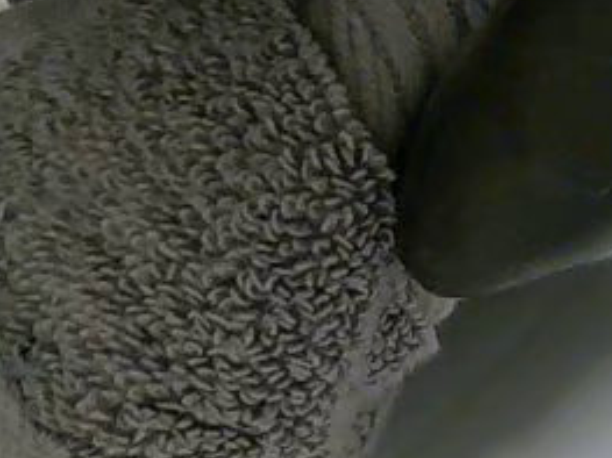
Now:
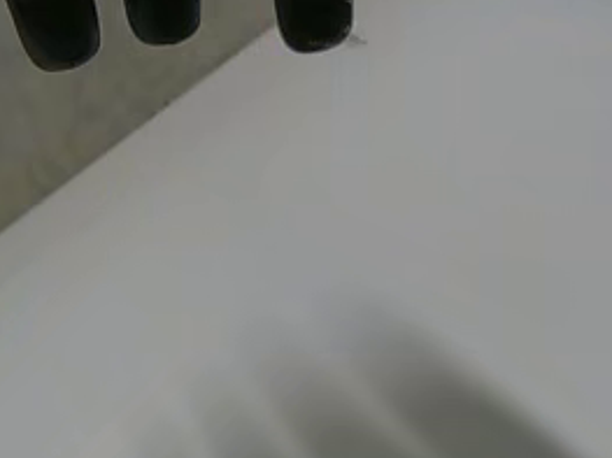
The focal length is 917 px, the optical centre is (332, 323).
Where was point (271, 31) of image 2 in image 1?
hidden
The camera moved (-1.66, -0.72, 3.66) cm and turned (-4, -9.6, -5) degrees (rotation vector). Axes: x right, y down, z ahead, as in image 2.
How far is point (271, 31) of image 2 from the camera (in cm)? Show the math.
Same point in image 1: hidden, so can't triangulate
Depth by eye ~ 66.5 cm
